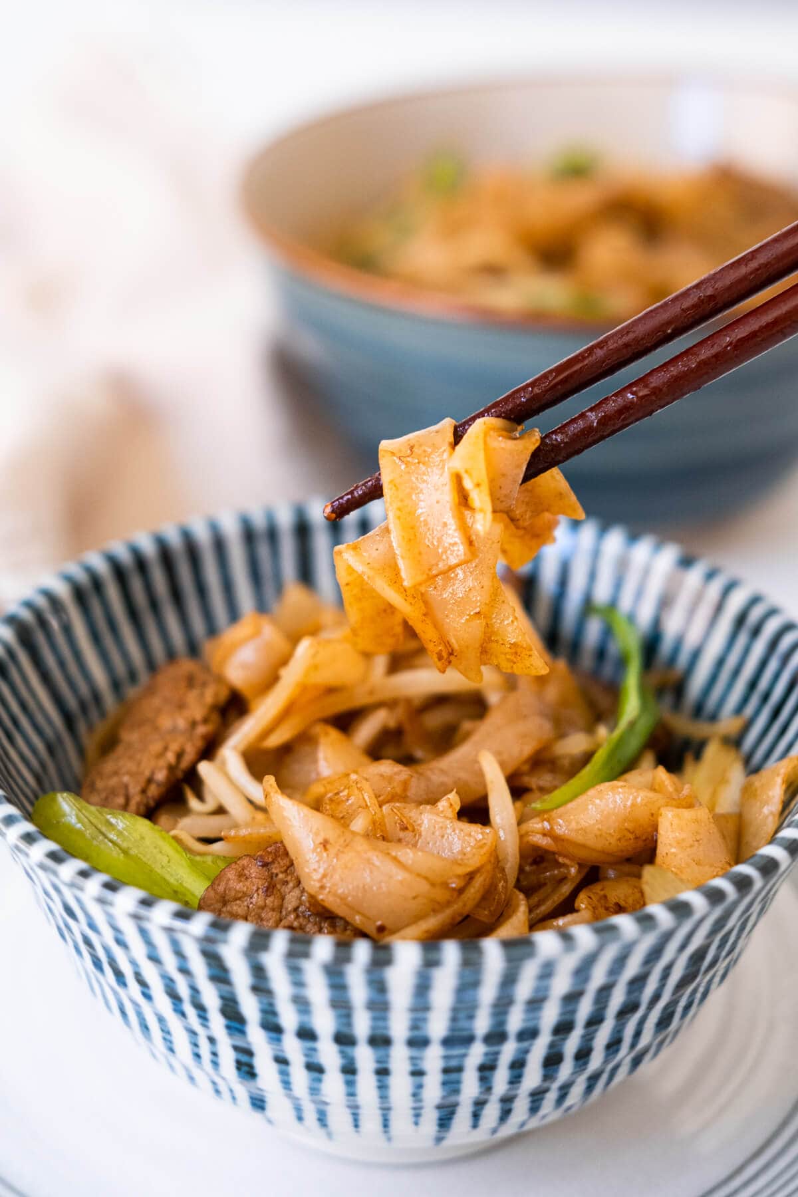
Prompt: What's the camera's distance to the browned beef slice at (270,896)? (Unit: millimetres)
Response: 283 mm, roughly.

